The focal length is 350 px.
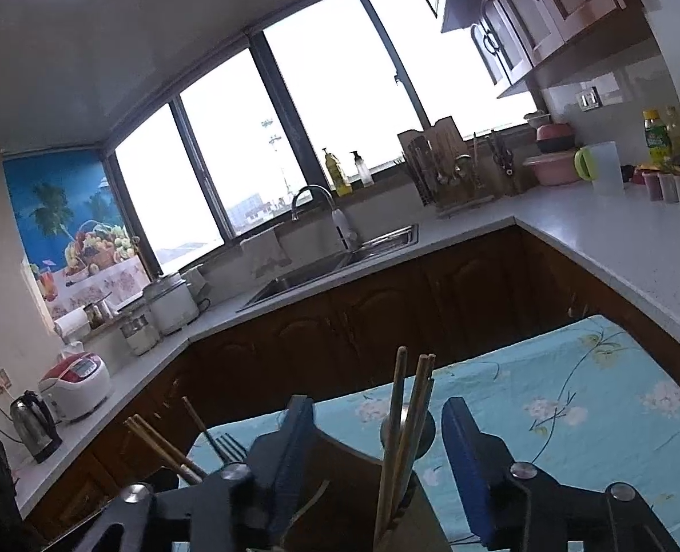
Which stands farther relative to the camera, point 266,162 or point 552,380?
point 266,162

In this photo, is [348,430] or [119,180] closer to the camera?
[348,430]

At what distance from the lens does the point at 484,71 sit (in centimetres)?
147.7

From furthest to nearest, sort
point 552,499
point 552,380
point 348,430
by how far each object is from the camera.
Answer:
point 348,430 → point 552,380 → point 552,499

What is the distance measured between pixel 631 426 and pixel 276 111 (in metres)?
2.06

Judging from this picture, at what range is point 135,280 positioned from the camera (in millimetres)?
2095

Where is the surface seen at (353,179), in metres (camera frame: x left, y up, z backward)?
(-0.060, 0.493, -1.747)

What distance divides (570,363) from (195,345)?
1470 mm

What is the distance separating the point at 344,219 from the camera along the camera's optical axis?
5.325 feet

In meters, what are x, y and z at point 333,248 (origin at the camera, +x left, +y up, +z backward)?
(0.033, 0.142, -1.799)

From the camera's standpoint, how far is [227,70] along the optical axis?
183.5 centimetres

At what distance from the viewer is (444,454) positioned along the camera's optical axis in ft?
1.15

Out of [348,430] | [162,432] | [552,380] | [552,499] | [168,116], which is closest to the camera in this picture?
[552,499]

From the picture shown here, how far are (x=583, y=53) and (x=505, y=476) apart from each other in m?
1.22

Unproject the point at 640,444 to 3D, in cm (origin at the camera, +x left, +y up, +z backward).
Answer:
(-28.7, -15.5, -21.5)

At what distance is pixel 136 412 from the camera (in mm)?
1075

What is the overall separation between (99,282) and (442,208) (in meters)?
1.96

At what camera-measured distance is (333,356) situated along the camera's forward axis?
4.401ft

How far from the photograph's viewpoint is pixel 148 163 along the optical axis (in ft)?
6.83

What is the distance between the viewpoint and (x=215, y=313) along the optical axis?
5.586 ft

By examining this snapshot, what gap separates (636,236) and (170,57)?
7.462 feet

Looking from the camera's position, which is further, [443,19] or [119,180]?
[119,180]

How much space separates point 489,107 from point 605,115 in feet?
2.26
